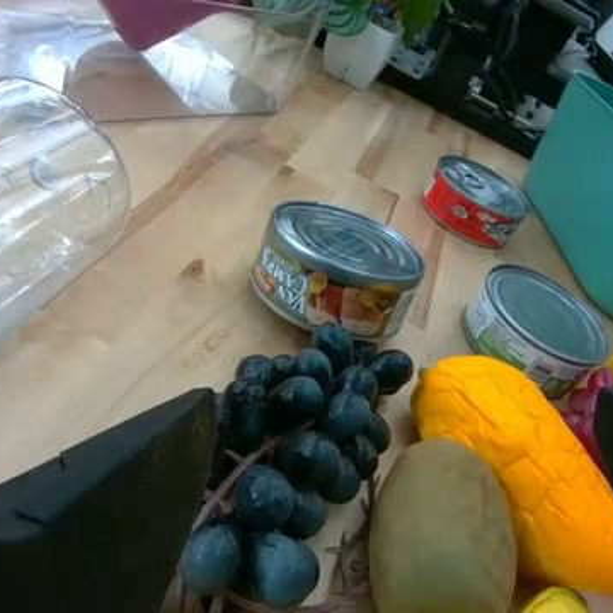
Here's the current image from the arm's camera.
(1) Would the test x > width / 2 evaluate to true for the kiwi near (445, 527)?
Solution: Yes
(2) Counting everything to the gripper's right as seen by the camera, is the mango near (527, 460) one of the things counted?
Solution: Yes
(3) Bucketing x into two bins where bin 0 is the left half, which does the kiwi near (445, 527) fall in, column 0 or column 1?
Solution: Column 1
